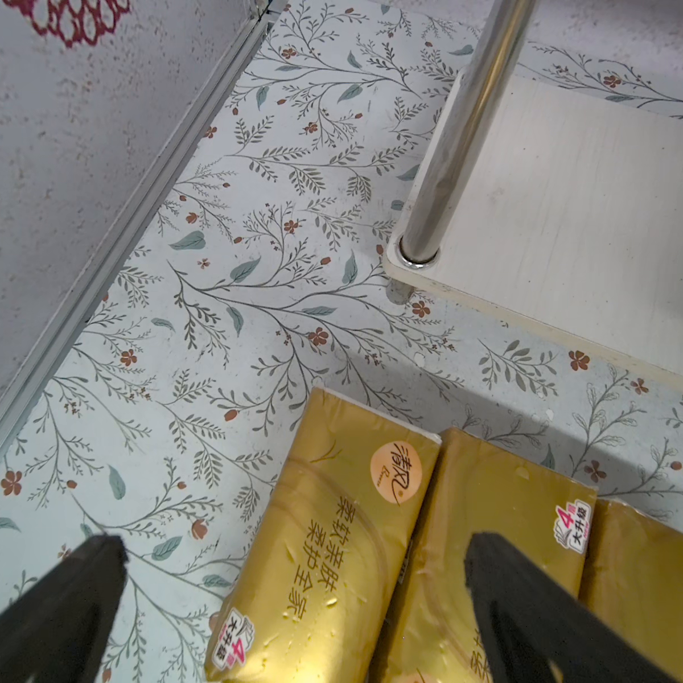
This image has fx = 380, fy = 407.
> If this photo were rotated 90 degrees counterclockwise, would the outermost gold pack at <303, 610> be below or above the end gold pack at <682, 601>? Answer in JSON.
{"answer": "below"}
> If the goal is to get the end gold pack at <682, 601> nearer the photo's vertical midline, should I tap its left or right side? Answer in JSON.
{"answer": "right"}
